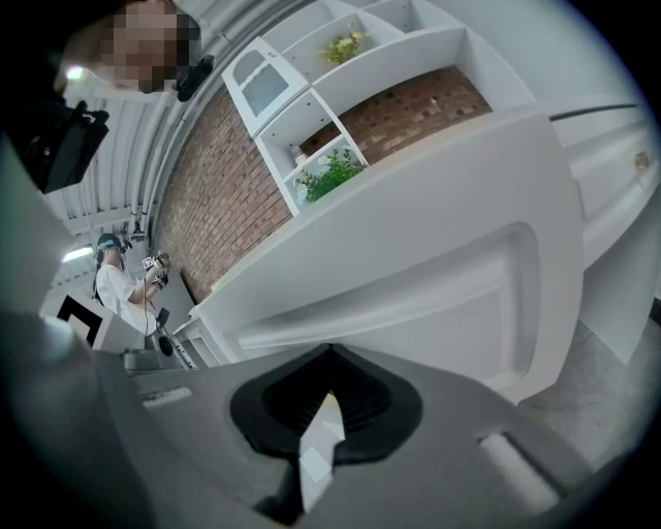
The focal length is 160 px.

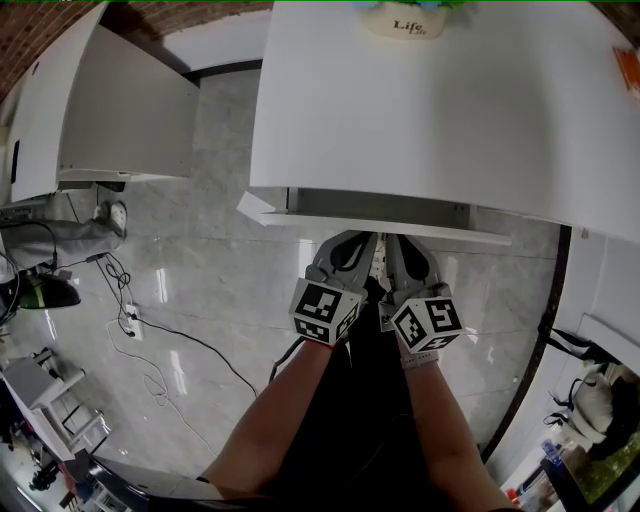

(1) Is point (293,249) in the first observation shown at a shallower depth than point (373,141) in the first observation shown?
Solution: Yep.
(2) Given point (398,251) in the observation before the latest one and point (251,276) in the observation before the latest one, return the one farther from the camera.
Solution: Point (251,276) in the observation before the latest one.
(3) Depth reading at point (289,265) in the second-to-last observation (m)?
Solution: 0.097 metres.
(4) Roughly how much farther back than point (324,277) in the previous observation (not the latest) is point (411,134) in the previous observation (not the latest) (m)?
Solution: 0.459 metres.
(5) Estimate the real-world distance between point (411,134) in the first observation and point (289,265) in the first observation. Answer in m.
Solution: 0.853 metres.
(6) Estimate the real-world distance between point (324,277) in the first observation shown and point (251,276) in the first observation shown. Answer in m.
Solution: 0.058 metres.
